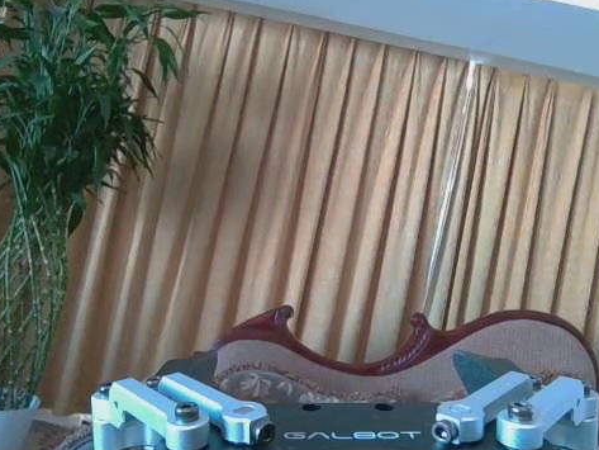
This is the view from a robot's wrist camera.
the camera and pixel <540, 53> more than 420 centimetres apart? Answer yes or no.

No

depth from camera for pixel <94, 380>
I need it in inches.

96.3 inches

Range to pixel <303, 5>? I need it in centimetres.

241.4 centimetres

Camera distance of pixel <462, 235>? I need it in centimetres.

267.2 centimetres

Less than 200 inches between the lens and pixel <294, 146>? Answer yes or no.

Yes

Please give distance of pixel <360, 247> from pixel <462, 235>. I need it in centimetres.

56.2 centimetres

